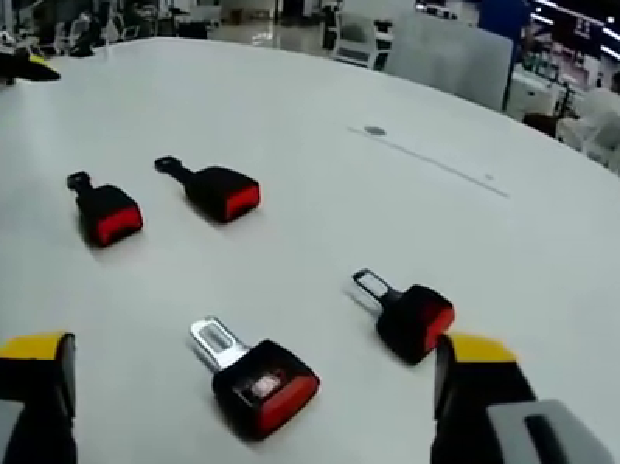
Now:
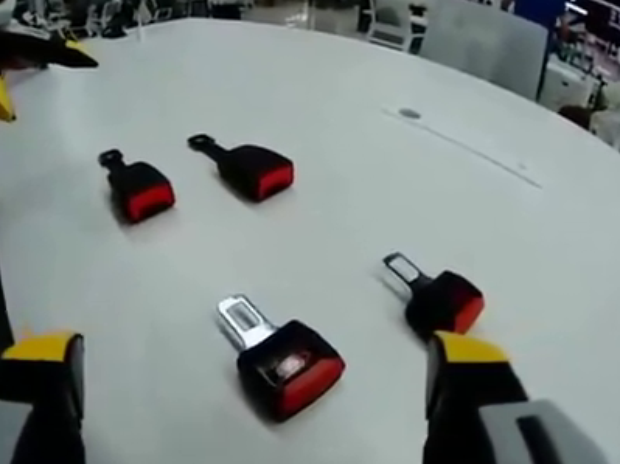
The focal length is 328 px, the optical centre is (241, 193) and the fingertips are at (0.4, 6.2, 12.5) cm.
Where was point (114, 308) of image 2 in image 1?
[87, 329]
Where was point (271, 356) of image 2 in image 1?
[245, 376]
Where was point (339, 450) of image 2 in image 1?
out of view
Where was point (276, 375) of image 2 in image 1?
[252, 394]
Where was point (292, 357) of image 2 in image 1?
[267, 376]
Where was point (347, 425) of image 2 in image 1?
[327, 440]
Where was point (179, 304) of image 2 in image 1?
[152, 327]
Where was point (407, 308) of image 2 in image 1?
[378, 322]
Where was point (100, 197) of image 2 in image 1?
[68, 220]
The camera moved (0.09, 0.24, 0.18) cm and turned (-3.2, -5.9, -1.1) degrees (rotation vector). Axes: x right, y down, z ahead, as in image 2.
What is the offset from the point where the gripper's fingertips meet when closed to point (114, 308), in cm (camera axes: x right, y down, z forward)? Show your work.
Same point in image 1: (87, 329)
Lens distortion: too large to triangulate
Depth by eye ~ 21.3 cm
Right of the camera ~ -9.1 cm
Down from the camera ~ 8.2 cm
Offset = (right, down, depth) - fingertips = (-9.1, 8.2, 21.3) - (0.4, 6.2, 12.5) = (-9.5, 2.0, 8.8) cm
Between the fingers? no
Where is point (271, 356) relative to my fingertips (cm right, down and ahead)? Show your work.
Same point in image 1: (245, 376)
Lens distortion: too large to triangulate
Depth by eye ~ 15.7 cm
Right of the camera ~ 1.6 cm
Down from the camera ~ 8.6 cm
Offset = (right, down, depth) - fingertips = (1.6, 8.6, 15.7) - (0.4, 6.2, 12.5) = (1.2, 2.4, 3.2) cm
Between the fingers? no
